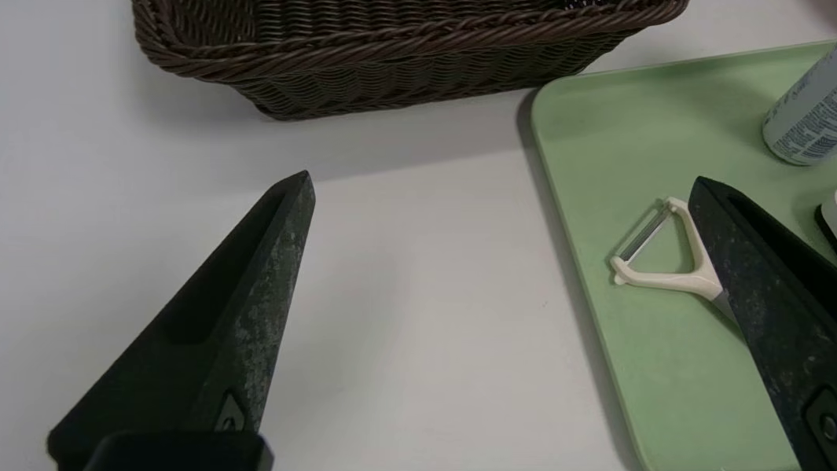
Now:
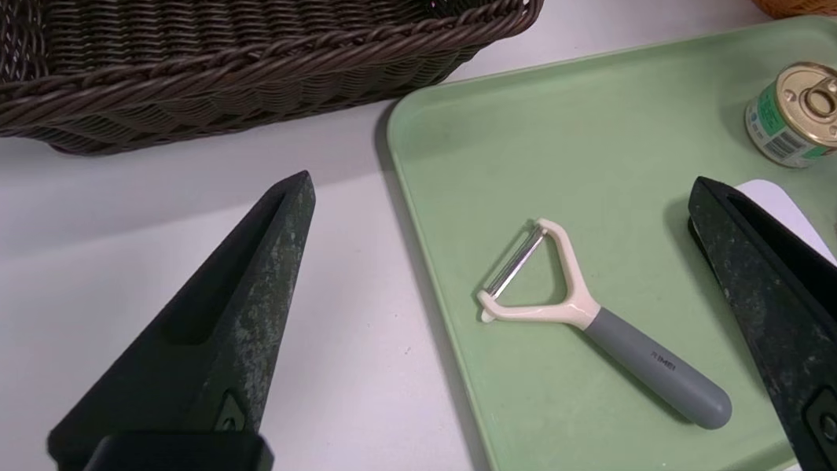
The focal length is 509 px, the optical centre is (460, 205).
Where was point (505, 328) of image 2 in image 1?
[636, 291]
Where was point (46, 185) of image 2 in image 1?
[248, 142]
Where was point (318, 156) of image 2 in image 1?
[470, 132]
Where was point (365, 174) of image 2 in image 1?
[510, 150]
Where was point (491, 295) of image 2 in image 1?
[624, 260]
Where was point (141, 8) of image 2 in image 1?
[326, 3]
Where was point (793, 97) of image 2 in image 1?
out of view
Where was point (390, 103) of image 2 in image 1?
[531, 90]
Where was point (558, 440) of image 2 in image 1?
[686, 398]
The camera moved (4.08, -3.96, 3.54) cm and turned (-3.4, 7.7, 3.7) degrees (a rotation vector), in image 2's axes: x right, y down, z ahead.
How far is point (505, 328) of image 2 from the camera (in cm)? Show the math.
In image 1: (636, 291)
Lens distortion: small
Corrected for the turn = (636, 291) rotated by (3.4, -7.7, -3.7) degrees = (565, 249)
Shift in y = 249 − 328 = -79 px
Pixels from centre = 249 − 205 = 44 px
Depth = (focal length × move down − pixels from centre × move ahead) ÷ shift = (509 × (-3.96) − 44 × 3.54) ÷ (-79) = (-2015.64 − 155.76) ÷ (-79) = -2171.4 ÷ (-79) = 27.5 cm
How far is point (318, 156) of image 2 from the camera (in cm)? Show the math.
In image 1: (470, 132)
Lens distortion: small
Corrected for the turn = (470, 132) rotated by (3.4, -7.7, -3.7) degrees = (395, 102)
Shift in x = 395 − 318 = 77 px
Pixels from centre = 395 − 460 = -65 px
Depth = (focal length × move right − pixels from centre × move ahead) ÷ shift = (509 × 4.08 − (-65) × 3.54) ÷ 77 = (2076.72 − (-230.1)) ÷ 77 = 2306.82 ÷ 77 = 30.0 cm
